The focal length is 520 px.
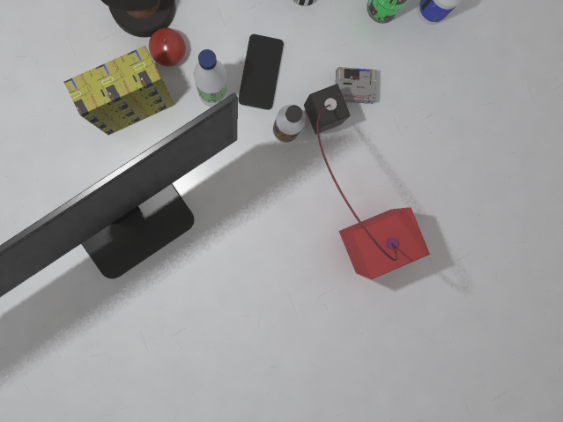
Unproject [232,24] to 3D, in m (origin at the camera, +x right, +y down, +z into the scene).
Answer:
(-0.105, -0.397, 1.105)

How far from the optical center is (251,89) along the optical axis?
1096mm

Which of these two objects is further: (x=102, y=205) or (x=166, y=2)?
(x=166, y=2)

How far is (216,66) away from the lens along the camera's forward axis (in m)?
0.897

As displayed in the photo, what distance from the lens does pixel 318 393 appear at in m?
1.100

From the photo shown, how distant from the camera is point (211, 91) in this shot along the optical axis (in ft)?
3.167

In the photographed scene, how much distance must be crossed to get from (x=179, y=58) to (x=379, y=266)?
57.1cm

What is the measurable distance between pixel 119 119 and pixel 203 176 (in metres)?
0.201

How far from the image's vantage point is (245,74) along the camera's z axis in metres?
1.096

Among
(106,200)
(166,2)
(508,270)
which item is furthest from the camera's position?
(508,270)

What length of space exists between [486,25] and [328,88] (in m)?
0.424

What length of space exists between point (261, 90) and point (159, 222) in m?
0.348

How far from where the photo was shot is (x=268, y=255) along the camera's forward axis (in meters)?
1.098

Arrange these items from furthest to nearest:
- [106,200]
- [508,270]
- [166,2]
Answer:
1. [508,270]
2. [166,2]
3. [106,200]

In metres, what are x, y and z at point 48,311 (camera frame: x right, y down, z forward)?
(-0.473, 0.204, 1.056)

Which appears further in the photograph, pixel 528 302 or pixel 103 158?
pixel 528 302

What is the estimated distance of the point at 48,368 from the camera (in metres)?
1.053

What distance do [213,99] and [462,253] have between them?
625mm

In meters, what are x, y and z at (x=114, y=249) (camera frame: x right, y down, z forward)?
(-0.340, 0.079, 1.061)

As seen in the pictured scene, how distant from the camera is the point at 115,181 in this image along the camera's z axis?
2.098 ft

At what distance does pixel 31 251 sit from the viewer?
70.8 cm

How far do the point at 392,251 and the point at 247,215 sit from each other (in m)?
0.311
